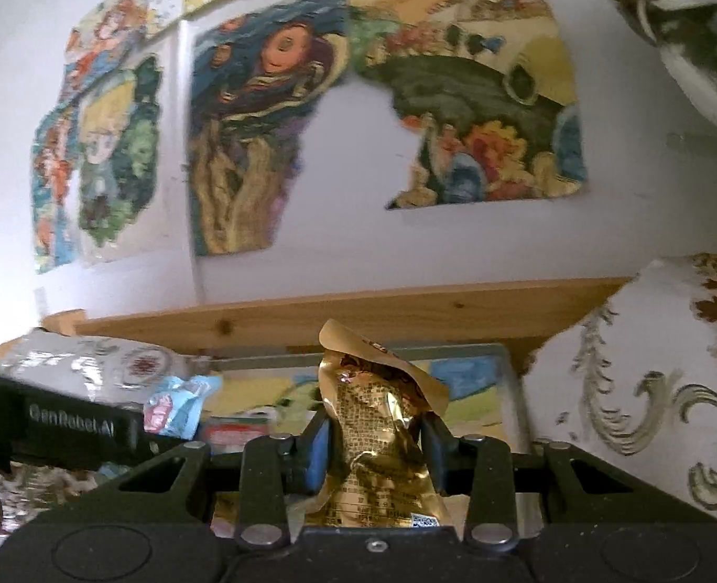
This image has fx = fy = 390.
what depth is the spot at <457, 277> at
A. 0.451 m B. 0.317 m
A
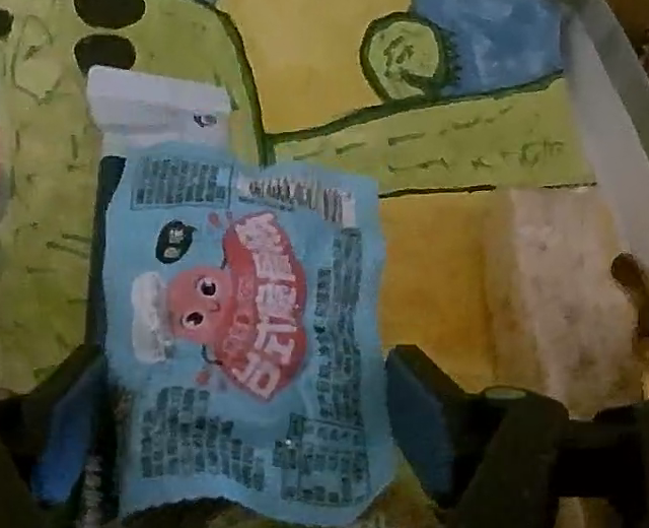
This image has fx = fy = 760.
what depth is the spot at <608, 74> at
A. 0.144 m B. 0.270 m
B
